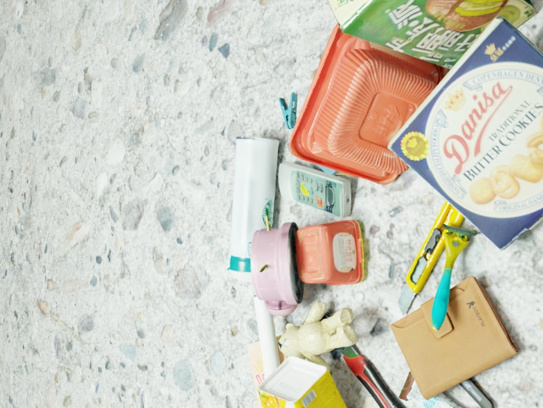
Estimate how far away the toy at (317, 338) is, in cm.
88.8
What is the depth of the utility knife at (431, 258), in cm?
81.0
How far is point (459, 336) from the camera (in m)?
0.762
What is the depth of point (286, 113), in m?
0.965
